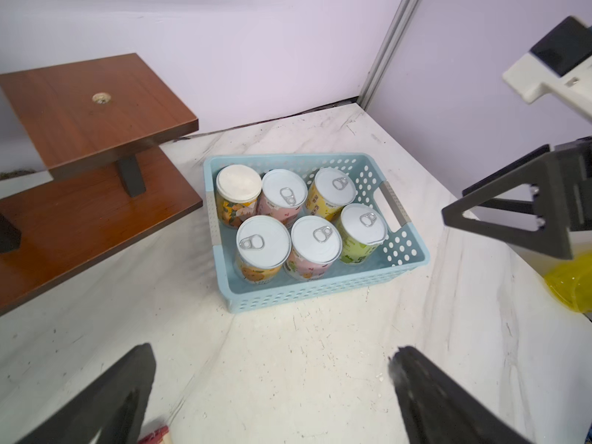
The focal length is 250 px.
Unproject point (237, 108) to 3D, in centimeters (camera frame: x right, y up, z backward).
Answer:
(-12.6, 22.5, -51.6)

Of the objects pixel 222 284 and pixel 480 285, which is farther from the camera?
pixel 480 285

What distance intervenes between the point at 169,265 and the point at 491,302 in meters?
0.542

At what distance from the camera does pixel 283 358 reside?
1.056 feet

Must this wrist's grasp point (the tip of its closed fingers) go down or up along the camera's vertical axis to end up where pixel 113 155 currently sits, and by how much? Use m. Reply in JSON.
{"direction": "up", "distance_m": 0.112}

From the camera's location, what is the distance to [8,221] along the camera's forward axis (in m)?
0.273

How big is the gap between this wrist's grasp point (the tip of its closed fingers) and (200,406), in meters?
0.247

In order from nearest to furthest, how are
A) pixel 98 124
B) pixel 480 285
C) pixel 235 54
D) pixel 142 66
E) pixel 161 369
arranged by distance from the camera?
pixel 98 124
pixel 161 369
pixel 142 66
pixel 235 54
pixel 480 285

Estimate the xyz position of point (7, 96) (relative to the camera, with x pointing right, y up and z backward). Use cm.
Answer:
(-29.0, 11.8, -22.6)

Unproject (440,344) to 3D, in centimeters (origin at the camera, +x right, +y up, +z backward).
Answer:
(21.6, -17.2, -39.6)

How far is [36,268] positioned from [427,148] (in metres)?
0.837

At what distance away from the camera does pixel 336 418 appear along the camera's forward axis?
0.304 meters

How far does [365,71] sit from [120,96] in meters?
0.646

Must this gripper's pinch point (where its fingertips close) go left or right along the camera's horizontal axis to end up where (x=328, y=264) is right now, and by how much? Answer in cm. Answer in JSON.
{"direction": "right", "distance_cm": 5.0}

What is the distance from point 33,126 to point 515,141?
0.795 m

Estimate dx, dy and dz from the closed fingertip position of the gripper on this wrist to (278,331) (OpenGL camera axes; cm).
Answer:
(-1.8, -8.9, -24.2)

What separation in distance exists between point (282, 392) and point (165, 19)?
49.3 centimetres

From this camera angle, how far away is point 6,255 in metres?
0.279

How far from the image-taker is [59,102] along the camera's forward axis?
23.9cm

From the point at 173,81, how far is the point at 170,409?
0.439 meters

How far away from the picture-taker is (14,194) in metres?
0.318

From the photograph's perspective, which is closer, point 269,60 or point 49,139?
point 49,139

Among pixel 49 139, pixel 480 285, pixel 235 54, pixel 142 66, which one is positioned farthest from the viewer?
pixel 480 285

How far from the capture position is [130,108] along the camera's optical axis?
26.1cm

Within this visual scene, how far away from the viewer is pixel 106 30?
0.304 metres

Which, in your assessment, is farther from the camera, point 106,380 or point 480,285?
point 480,285

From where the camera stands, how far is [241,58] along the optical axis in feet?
1.473
